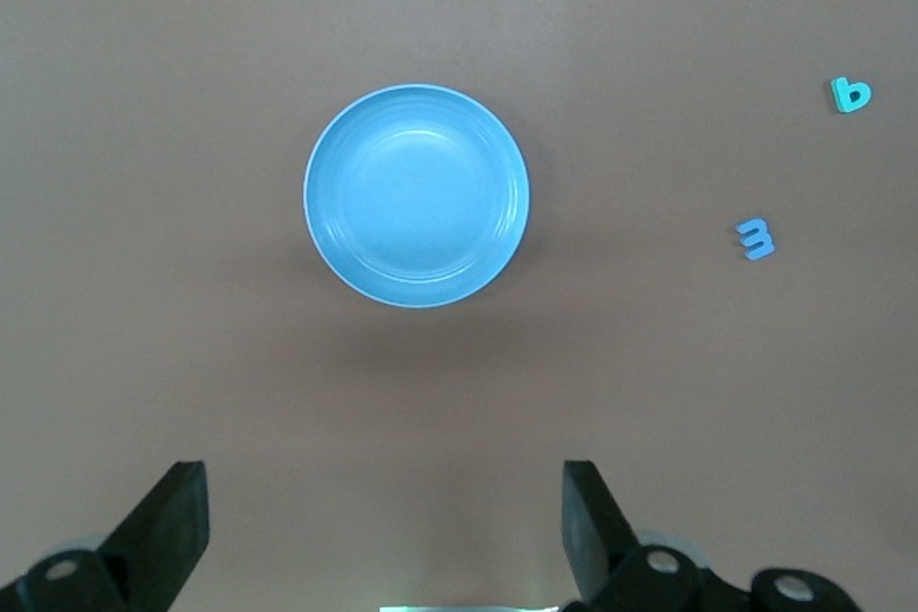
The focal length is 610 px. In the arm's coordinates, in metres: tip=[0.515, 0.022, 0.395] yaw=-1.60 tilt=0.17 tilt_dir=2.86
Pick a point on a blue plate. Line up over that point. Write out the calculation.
Blue plate: at (414, 192)
Where the gripper would land: (432, 204)
Gap right in the picture ≈ -0.015 m
Gap up in the picture ≈ 0.012 m
Picture right, in the arm's axes = (cos(yaw), sin(yaw)) = (cos(-1.60), sin(-1.60)) = (-0.029, -1.000)
Picture up, in the arm's axes = (-sin(yaw), cos(yaw)) = (1.000, -0.029)
Move = gap right × picture right + gap up × picture up = -0.015 × (-0.029, -1.000) + 0.012 × (1.000, -0.029) = (0.012, 0.015) m
New position = tip + move = (0.515, 0.022) + (0.012, 0.015) = (0.527, 0.037) m
Length of the move = √(0.012² + 0.015²) = 0.019 m
Lined up already (within 0.02 m)? 0.019 < 0.02, so yes
